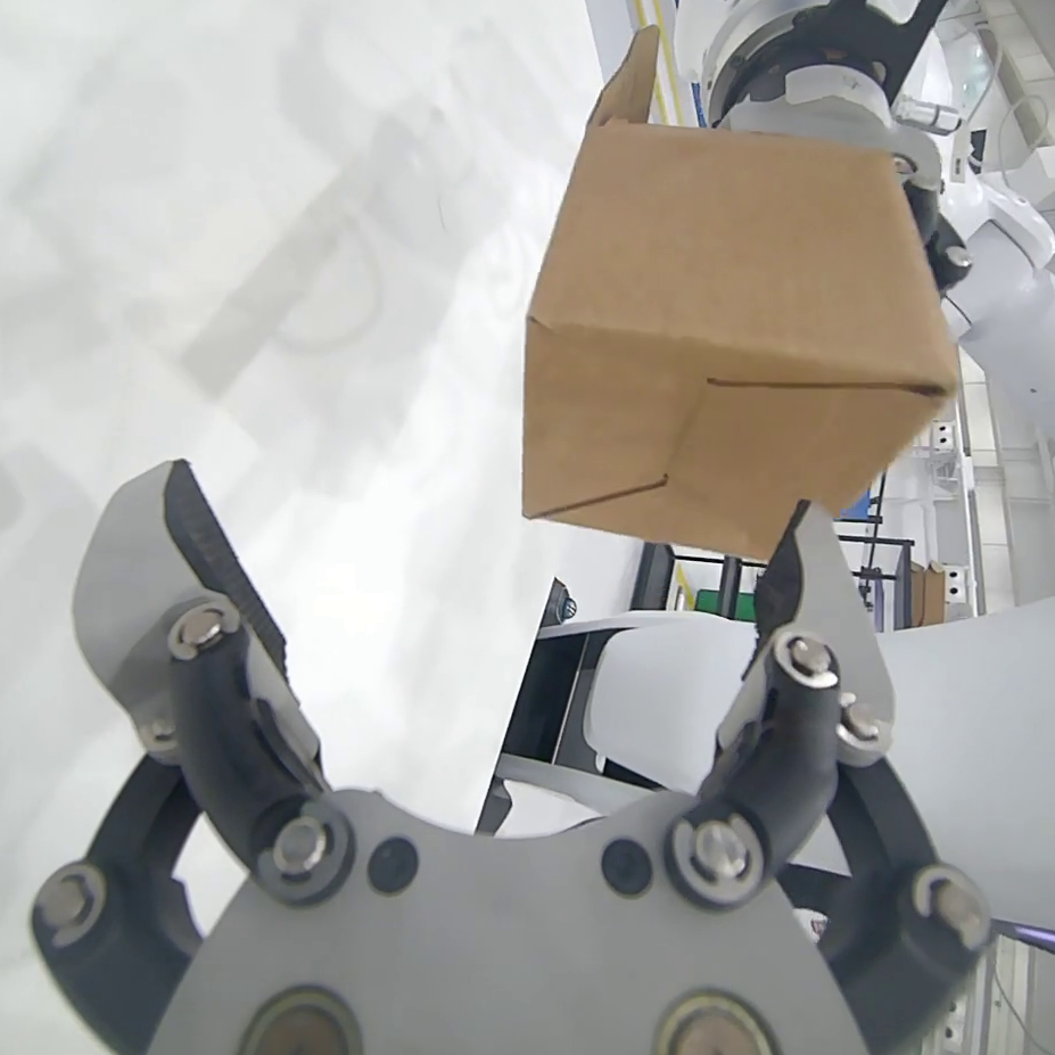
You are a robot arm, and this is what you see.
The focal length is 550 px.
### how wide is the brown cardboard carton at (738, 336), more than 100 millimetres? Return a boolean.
false

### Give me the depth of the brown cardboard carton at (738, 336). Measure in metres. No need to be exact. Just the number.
0.10

